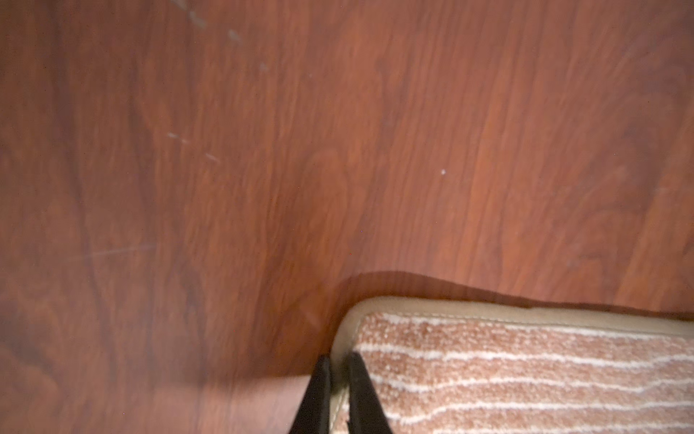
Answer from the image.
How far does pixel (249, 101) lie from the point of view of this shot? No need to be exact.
About 8 centimeters.
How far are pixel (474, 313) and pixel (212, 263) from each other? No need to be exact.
About 11 centimeters.
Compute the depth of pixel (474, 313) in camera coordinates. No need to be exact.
About 11 centimeters.
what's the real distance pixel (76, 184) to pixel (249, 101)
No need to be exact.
About 6 centimeters.
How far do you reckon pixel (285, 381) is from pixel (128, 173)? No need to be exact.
About 9 centimeters.
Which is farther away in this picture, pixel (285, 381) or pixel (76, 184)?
Pixel (285, 381).
